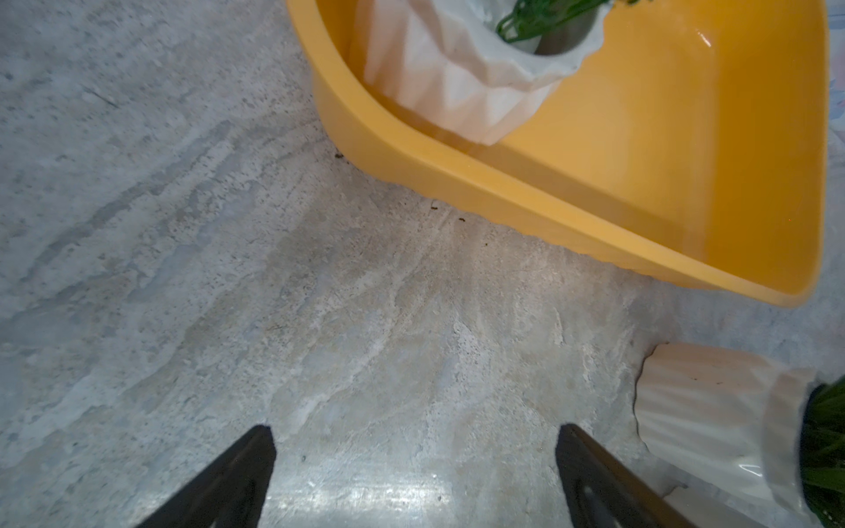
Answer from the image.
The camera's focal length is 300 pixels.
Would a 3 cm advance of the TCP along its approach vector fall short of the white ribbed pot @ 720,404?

yep

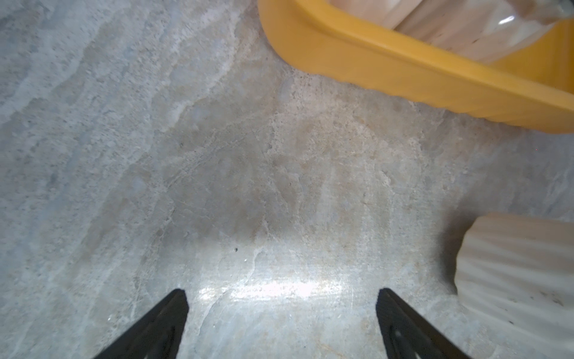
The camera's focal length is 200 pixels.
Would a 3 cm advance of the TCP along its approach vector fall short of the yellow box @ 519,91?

yep

